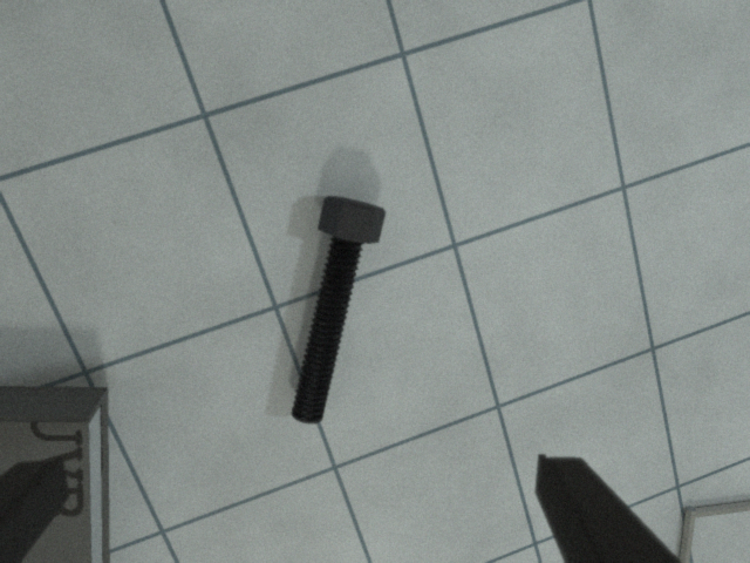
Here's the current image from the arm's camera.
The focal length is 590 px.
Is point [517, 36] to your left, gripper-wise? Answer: No.
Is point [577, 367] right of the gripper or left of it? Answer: Right.
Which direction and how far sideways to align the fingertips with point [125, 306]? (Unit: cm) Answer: 5.9 cm left.
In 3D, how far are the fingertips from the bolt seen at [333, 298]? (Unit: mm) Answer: 82 mm.
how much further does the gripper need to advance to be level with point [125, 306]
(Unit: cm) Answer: 8.4 cm.
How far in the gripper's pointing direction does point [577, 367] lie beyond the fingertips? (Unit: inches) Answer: 4.1 in.
